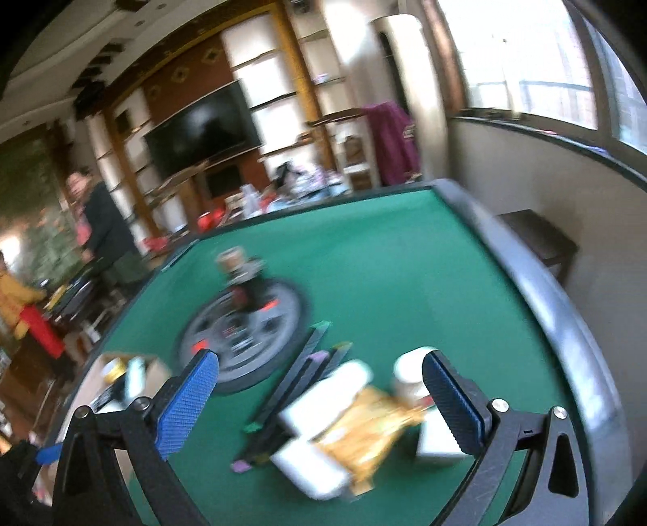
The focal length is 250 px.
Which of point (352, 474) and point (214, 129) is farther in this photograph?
point (214, 129)

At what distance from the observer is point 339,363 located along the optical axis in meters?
0.24

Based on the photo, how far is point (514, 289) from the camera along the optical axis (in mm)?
251

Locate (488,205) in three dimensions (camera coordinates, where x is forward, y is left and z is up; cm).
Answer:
(130.7, -110.9, 48.3)

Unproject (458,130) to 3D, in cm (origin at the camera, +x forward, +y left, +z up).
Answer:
(136.4, -101.7, 108.5)

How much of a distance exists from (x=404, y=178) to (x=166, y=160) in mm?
2269

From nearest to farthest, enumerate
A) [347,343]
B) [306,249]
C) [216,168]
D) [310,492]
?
[310,492]
[347,343]
[306,249]
[216,168]

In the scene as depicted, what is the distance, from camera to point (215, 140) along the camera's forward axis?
6.108ft

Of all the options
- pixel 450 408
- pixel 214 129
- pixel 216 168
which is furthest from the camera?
pixel 216 168

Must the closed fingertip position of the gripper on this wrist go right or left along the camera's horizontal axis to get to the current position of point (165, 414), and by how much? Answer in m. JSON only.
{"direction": "left", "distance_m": 0.050}

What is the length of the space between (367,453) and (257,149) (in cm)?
237.2

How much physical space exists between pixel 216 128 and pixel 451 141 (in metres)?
1.99

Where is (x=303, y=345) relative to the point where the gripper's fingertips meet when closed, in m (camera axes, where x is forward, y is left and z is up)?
(0.160, 0.020, -0.042)

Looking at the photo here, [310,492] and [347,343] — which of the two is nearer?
[310,492]

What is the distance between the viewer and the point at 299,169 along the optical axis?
69.05 inches

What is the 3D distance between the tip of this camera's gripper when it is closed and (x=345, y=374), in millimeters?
95

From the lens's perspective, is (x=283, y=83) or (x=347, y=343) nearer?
(x=347, y=343)

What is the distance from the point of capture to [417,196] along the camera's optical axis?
54.9 cm

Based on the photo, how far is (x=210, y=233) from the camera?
745mm

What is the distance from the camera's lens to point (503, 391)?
167 millimetres

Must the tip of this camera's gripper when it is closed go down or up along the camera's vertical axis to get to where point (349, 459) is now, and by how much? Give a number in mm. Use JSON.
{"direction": "down", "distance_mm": 96}

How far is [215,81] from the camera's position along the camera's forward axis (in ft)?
5.23

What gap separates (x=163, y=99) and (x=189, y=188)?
1.76m

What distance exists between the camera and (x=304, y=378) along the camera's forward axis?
23.6 centimetres

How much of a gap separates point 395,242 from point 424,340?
0.701 ft

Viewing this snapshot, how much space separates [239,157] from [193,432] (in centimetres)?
236.2

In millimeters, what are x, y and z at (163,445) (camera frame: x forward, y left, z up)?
(54, 49, -53)
